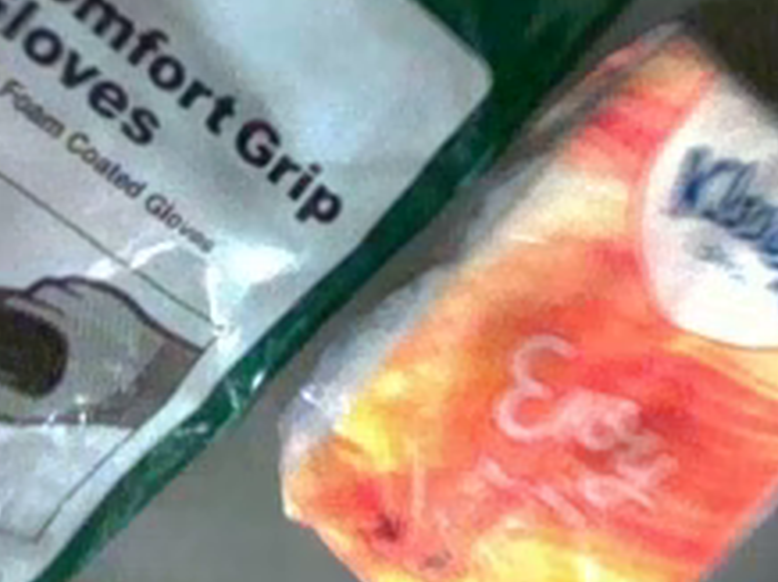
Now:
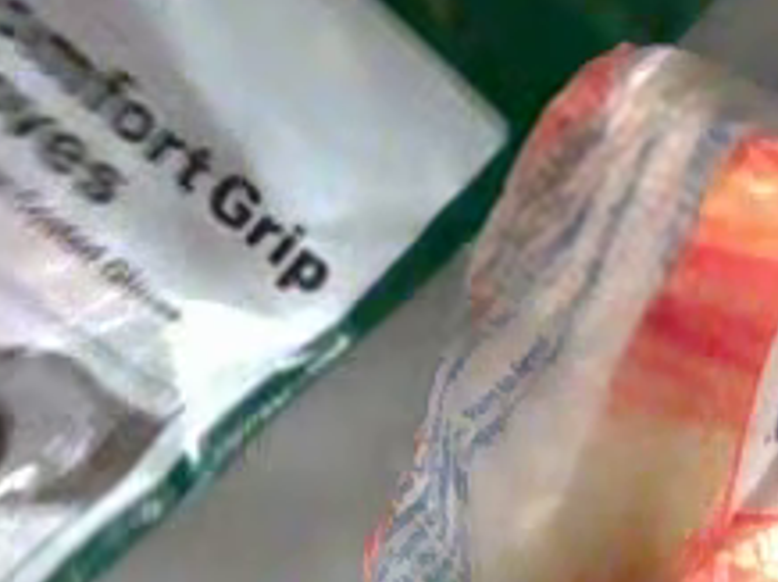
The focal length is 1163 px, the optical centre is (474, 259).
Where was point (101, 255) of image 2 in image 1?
[142, 191]
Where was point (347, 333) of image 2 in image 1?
[362, 263]
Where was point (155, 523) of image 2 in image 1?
[197, 447]
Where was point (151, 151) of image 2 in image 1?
[184, 99]
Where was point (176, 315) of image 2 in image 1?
[209, 247]
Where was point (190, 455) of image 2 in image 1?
[225, 384]
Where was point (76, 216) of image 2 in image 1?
[121, 155]
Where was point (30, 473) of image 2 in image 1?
[84, 395]
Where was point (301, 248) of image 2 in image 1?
[317, 184]
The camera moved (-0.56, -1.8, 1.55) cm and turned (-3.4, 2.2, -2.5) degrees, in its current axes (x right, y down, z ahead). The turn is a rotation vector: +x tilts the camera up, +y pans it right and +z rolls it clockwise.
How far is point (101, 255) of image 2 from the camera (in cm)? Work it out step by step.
Same point in image 1: (142, 191)
Lens distortion: small
Corrected for the turn = (142, 191) rotated by (3.4, -2.2, 2.5) degrees = (96, 105)
Shift in y = 105 - 255 = -150 px
Pixels from centre = 105 - 259 = -154 px
Depth = (focal length * move down - pixels from centre * move ahead) / shift = (1163 * (-1.8) - (-154) * 1.55) / (-150) = (-2093.4 - (-238.7)) / (-150) = -1854.7 / (-150) = 12.4 cm
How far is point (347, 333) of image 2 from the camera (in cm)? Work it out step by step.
Same point in image 1: (362, 263)
Lens distortion: small
Corrected for the turn = (362, 263) rotated by (3.4, -2.2, 2.5) degrees = (318, 188)
Shift in y = 188 - 333 = -145 px
Pixels from centre = 188 - 259 = -71 px
Depth = (focal length * move down - pixels from centre * move ahead) / shift = (1163 * (-1.8) - (-71) * 1.55) / (-145) = (-2093.4 - (-110.05)) / (-145) = -1983.35 / (-145) = 13.7 cm
